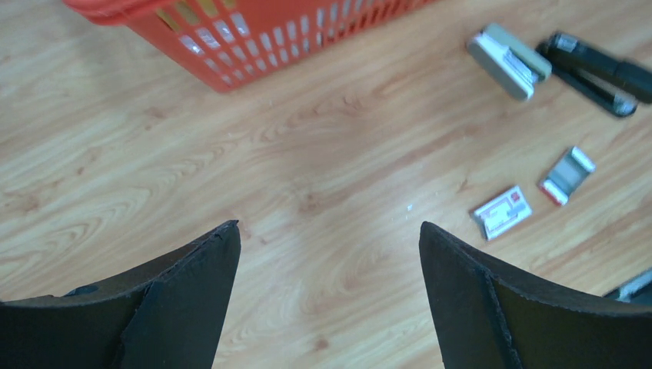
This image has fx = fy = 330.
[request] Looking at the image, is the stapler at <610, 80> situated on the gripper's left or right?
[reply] Right.
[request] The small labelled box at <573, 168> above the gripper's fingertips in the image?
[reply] Yes.
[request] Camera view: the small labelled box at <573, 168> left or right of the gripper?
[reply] Right.
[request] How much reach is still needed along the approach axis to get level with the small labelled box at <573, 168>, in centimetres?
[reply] 20.7cm.
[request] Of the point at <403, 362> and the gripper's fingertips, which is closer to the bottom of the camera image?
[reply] The point at <403, 362>.
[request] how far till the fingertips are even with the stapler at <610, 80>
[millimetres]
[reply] 276mm.
